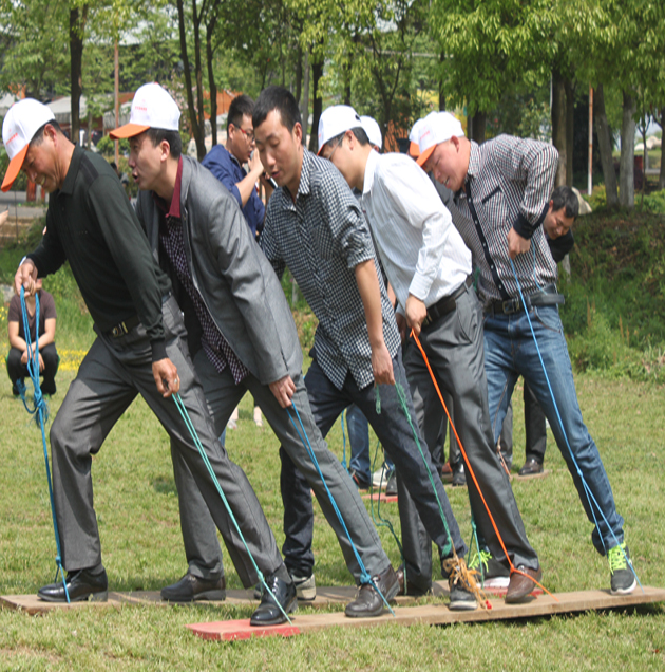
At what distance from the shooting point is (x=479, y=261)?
10156mm

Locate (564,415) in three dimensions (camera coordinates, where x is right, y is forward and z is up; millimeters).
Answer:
(1167, 9414, -402)

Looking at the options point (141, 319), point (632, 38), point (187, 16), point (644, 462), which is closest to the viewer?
point (141, 319)

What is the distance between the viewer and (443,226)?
8.78 metres

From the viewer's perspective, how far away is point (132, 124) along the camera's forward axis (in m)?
8.23

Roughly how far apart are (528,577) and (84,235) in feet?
8.61

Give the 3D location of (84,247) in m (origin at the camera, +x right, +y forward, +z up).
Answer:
(-1.10, 8.30, 0.39)

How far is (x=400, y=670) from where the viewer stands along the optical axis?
7332 millimetres

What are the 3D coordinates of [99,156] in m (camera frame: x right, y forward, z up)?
(-1.04, 8.37, 0.80)

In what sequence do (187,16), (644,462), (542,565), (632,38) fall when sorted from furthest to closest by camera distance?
1. (187,16)
2. (632,38)
3. (644,462)
4. (542,565)

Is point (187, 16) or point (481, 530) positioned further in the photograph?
point (187, 16)

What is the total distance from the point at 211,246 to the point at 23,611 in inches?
73.1

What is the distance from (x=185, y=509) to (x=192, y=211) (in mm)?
1719

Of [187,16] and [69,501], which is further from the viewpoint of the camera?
[187,16]

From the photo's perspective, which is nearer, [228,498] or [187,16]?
[228,498]

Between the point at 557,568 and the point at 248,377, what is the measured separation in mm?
2755

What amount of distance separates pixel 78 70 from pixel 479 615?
3624cm

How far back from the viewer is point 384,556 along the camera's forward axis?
8.51 meters

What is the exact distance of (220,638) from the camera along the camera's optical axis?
7547 mm

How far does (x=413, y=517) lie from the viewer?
9383mm

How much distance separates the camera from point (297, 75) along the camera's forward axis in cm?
5153

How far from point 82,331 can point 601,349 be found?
33.4ft

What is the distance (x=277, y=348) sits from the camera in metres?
8.13
